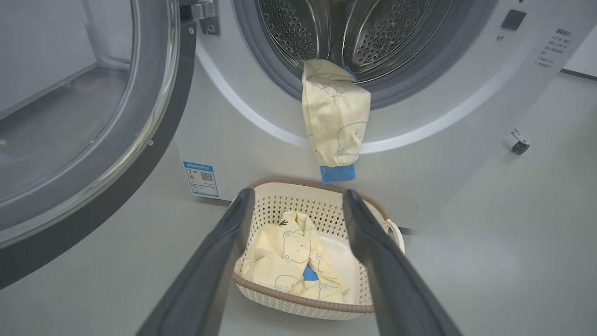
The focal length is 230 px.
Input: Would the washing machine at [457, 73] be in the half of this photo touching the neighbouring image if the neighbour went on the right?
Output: yes
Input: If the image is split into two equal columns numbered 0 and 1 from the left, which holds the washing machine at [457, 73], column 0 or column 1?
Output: column 1
